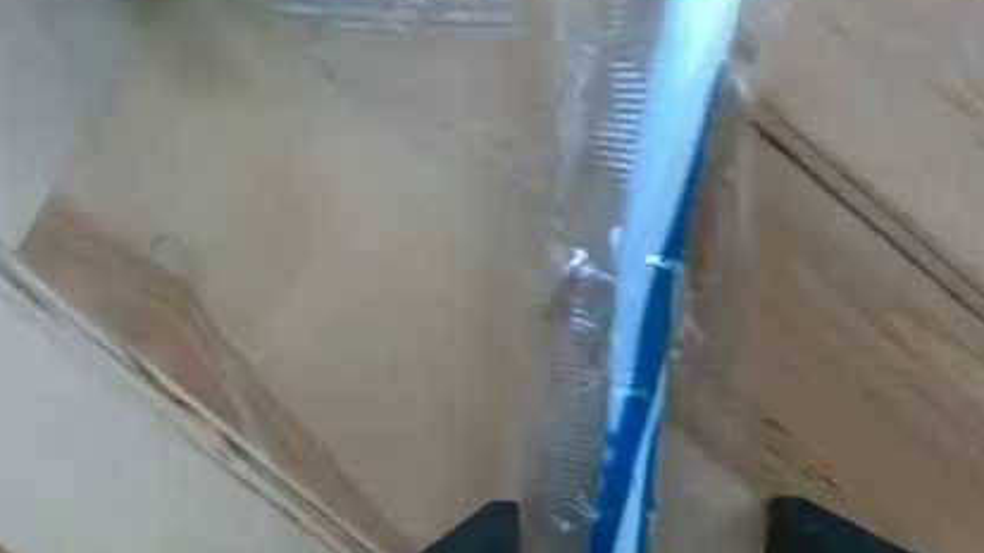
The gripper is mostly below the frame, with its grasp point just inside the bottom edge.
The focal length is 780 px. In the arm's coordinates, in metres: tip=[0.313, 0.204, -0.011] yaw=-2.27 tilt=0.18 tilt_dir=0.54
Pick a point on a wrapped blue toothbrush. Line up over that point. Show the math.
Wrapped blue toothbrush: pixel (639, 322)
Where the gripper would land: (659, 525)
Error right in the picture ≈ -0.003 m
Error up in the picture ≈ 0.029 m
Picture right, in the arm's axes = (cos(yaw), sin(yaw)) = (cos(-2.27), sin(-2.27)) = (-0.644, -0.765)
Picture up, in the arm's axes = (-sin(yaw), cos(yaw)) = (0.765, -0.644)
Move = error right · picture right + error up · picture up = -0.003 · (-0.644, -0.765) + 0.029 · (0.765, -0.644) = (0.024, -0.016) m
New position = tip + move = (0.313, 0.204) + (0.024, -0.016) = (0.337, 0.188) m
Length of the move = √(0.024² + (-0.016)²) = 0.029 m
Lined up already (within 0.02 m)? 0.029 ≥ 0.02, so no
